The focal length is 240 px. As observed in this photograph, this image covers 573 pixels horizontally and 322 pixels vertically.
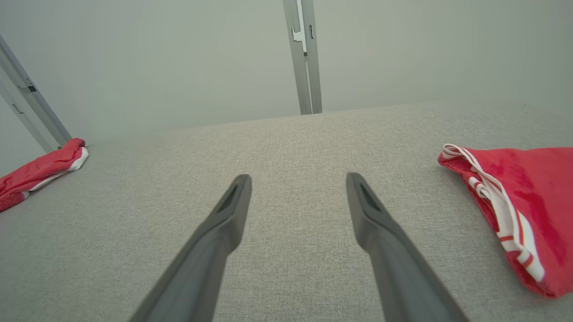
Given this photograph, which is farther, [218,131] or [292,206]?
[218,131]

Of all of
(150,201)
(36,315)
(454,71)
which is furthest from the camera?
(454,71)

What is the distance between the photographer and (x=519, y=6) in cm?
56.7

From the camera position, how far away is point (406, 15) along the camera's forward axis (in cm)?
62.2

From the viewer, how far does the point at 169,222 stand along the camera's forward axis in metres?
0.291

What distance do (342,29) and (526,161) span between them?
574mm

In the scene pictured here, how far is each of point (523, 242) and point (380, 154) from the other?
18.0cm

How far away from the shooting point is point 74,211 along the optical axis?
34.4 cm

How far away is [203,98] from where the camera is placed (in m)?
0.826

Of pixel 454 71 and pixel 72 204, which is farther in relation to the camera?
pixel 454 71

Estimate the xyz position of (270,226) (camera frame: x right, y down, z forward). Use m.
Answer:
(-0.017, 0.071, 0.259)

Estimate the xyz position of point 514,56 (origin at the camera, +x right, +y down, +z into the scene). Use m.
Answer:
(0.643, -0.296, 0.633)

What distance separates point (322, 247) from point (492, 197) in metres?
0.164

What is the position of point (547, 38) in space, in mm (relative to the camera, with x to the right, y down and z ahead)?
(708, -334, 594)

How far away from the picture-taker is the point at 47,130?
878mm

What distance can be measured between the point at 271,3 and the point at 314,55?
0.594ft

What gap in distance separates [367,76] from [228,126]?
0.462 m

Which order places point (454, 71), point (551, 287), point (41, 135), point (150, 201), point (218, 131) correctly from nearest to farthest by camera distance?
point (551, 287) < point (150, 201) < point (218, 131) < point (454, 71) < point (41, 135)

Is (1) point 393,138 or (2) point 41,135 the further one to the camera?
(2) point 41,135

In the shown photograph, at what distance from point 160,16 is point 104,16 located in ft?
0.597

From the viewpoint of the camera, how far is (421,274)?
6.3 cm

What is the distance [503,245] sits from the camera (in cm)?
18.7

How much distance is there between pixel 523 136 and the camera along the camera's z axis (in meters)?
0.319
